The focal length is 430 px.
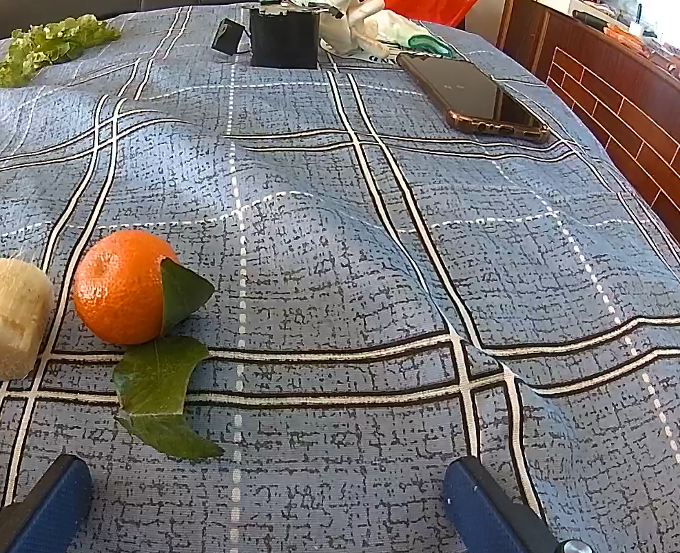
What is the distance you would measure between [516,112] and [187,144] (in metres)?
0.226

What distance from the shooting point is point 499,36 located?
1.327 meters

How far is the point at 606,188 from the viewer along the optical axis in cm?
21.9

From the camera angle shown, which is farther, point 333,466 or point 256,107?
point 256,107

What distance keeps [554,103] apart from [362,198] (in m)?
0.269

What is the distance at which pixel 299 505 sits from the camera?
9.8cm

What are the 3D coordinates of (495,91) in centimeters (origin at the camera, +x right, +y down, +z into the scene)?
(12.7, -14.9, 30.0)

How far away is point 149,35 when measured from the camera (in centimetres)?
40.9

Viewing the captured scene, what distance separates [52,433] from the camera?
99 millimetres

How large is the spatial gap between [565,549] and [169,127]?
22.8 centimetres

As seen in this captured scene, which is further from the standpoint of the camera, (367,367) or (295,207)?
(295,207)

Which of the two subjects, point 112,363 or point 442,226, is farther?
point 442,226

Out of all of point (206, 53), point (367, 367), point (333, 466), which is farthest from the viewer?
point (206, 53)

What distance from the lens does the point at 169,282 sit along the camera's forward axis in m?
0.112

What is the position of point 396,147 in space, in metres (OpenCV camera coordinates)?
(0.033, -0.072, 0.228)

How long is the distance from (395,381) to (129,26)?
0.547 meters

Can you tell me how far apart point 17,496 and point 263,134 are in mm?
216

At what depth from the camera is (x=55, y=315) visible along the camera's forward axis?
129mm

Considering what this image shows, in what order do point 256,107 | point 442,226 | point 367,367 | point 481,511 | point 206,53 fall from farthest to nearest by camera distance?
point 206,53 → point 256,107 → point 442,226 → point 367,367 → point 481,511

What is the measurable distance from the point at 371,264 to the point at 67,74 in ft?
1.198

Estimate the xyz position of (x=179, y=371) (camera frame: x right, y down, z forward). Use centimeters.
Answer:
(-4.3, 2.6, 10.7)

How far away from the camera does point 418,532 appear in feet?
0.310

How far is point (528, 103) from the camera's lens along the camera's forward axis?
1.044 feet
